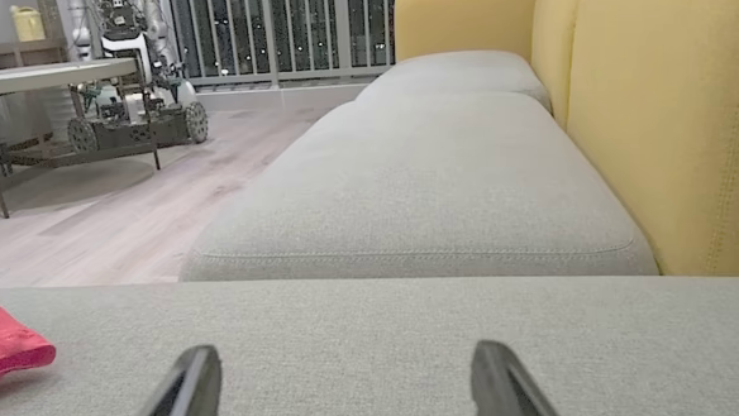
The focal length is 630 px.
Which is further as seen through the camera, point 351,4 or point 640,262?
point 351,4

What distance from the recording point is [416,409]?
1.082 feet

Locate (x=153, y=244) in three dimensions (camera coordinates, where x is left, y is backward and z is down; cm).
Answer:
(63.2, -181.8, 11.0)

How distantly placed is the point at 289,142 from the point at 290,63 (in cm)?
140.3

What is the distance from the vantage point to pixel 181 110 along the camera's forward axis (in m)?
3.203

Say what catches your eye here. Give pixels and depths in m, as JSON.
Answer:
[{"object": "low table", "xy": [28, 76], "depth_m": 2.168}]

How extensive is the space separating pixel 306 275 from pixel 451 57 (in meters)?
2.084

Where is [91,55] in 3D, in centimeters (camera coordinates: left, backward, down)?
(134.5, -304.6, -73.9)

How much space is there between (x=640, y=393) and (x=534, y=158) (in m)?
0.657

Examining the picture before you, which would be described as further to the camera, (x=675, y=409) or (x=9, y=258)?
(x=9, y=258)

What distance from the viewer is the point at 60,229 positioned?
6.573 feet

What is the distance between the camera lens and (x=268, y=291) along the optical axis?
0.513 metres

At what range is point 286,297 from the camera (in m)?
0.497

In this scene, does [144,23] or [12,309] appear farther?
[144,23]

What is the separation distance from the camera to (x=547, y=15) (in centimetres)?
211.4

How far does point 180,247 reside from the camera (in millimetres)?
1774

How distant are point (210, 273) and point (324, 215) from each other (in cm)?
15.2

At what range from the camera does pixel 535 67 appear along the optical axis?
7.849ft
